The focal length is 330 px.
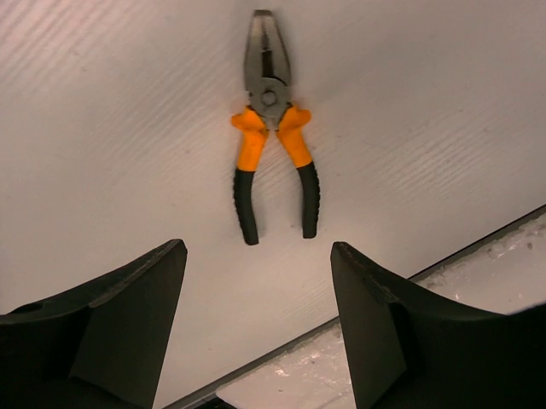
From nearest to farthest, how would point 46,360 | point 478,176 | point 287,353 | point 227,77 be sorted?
1. point 46,360
2. point 227,77
3. point 478,176
4. point 287,353

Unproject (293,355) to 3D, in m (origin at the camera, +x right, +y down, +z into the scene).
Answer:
(0.022, 0.139, 0.316)

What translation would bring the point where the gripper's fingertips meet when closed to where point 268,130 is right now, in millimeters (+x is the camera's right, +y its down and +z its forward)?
(5, -61, 38)

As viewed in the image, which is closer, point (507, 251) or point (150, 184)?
point (150, 184)

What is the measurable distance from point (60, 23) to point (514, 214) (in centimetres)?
31.1

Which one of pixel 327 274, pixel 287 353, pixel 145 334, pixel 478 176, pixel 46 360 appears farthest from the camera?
pixel 287 353

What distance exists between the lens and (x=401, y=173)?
21.9cm

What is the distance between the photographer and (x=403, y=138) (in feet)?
0.676

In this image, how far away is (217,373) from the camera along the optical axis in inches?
12.83

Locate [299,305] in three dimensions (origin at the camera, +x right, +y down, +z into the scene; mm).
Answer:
(25, 81, 281)

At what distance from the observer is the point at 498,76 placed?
19.0cm

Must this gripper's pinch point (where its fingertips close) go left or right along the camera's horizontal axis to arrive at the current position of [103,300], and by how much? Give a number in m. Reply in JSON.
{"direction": "left", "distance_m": 0.034}

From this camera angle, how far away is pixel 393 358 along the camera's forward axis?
77 millimetres

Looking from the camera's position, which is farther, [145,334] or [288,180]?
[288,180]

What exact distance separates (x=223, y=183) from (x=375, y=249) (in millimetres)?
127

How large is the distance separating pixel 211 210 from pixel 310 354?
0.184 metres

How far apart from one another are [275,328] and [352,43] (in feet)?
0.757

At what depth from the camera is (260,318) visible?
0.286 metres

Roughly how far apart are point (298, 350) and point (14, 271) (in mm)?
240

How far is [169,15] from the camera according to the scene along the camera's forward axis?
16.1 cm

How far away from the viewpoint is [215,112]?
18.8 centimetres

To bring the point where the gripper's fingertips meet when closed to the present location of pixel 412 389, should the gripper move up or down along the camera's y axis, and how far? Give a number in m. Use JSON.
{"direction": "down", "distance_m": 0.022}

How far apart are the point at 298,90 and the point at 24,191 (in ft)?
0.583

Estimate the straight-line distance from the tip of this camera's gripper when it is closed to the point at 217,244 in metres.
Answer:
0.095

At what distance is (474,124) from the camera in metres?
0.205

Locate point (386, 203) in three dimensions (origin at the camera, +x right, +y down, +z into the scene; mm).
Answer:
(81, -5, 231)
